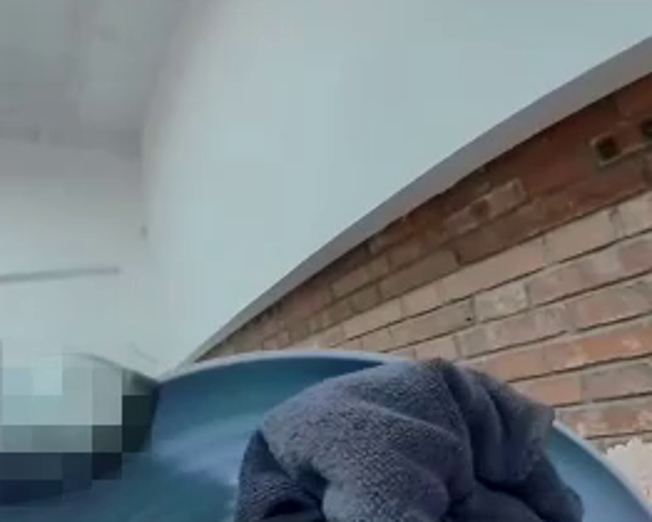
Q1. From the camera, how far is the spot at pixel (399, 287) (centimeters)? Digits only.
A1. 92.0

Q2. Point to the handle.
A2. not found

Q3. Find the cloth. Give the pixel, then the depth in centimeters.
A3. (391, 520), 7.1 centimeters

